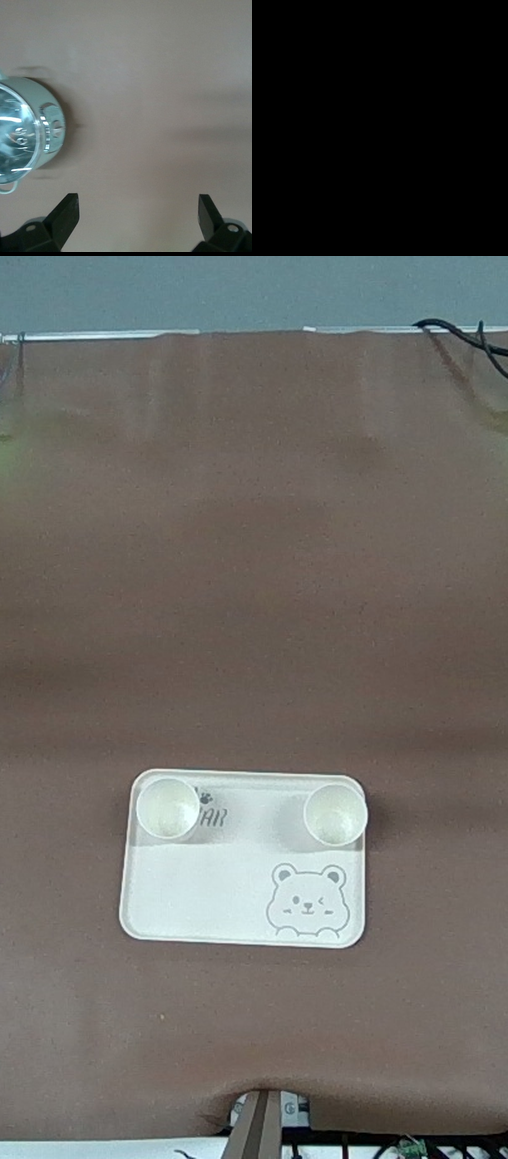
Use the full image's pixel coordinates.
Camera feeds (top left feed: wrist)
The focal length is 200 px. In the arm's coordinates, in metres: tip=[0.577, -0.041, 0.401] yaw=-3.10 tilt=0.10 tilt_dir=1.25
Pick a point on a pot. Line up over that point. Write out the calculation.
Pot: pixel (18, 131)
Going straight down, the gripper lands at: (153, 123)
Offset right in the image ≈ -0.318 m
Offset up in the image ≈ 0.000 m
Image right, in the arm's axes = (cos(yaw), sin(yaw)) = (cos(-3.10), sin(-3.10)) = (-0.999, -0.042)
Image up, in the arm's axes = (-sin(yaw), cos(yaw)) = (0.042, -0.999)
Move = offset right × image right + offset up × image up = -0.318 × (-0.999, -0.042) + 0.000 × (0.042, -0.999) = (0.318, 0.013) m
Goal = tip + move = (0.577, -0.041) + (0.318, 0.013) = (0.895, -0.028) m
Distance to move = √(0.318² + 0.013²) = 0.318 m
Lined up before moving (within 0.02 m)? 0.318 ≥ 0.02, so no
